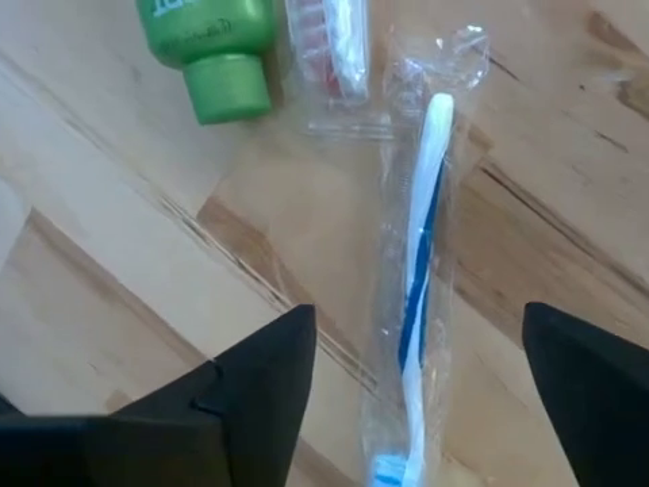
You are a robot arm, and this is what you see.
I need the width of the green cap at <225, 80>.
In reality, the green cap at <225, 80> is 0.021 m wide.
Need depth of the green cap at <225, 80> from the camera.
As far as I can tell, the green cap at <225, 80> is 0.121 m from the camera.
